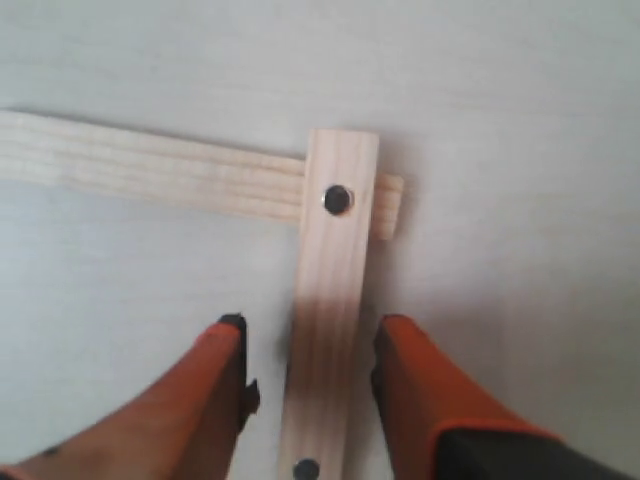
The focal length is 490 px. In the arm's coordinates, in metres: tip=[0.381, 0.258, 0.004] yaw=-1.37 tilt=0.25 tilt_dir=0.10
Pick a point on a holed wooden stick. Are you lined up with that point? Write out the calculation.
Holed wooden stick: pixel (335, 291)
Spot straight below the gripper: (316, 347)
Gap right in the image ≈ 0.005 m
Gap up in the image ≈ 0.013 m
Image right, in the arm's axes = (cos(yaw), sin(yaw)) = (cos(-1.37), sin(-1.37)) = (0.199, -0.980)
Image up, in the arm's axes = (-sin(yaw), cos(yaw)) = (0.980, 0.199)
Move = gap right · image right + gap up · image up = 0.005 · (0.199, -0.980) + 0.013 · (0.980, 0.199) = (0.014, -0.002) m
Target = tip + move = (0.381, 0.258) + (0.014, -0.002) = (0.395, 0.256) m
Length of the move = √(0.014² + (-0.002)²) = 0.014 m
Lined up (within 0.02 m)? 0.014 < 0.02, so yes
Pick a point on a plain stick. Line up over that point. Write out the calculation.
Plain stick: pixel (151, 171)
Spot straight below the gripper: (316, 347)
Gap right in the image ≈ -0.040 m
Gap up in the image ≈ 0.042 m
Image right, in the arm's axes = (cos(yaw), sin(yaw)) = (cos(-1.37), sin(-1.37)) = (0.199, -0.980)
Image up, in the arm's axes = (-sin(yaw), cos(yaw)) = (0.980, 0.199)
Move = gap right · image right + gap up · image up = -0.040 · (0.199, -0.980) + 0.042 · (0.980, 0.199) = (0.033, 0.048) m
Target = tip + move = (0.381, 0.258) + (0.033, 0.048) = (0.414, 0.306) m
Length of the move = √(0.033² + 0.048²) = 0.058 m
Lined up to begin with (within 0.02 m)? 0.058 ≥ 0.02, so no
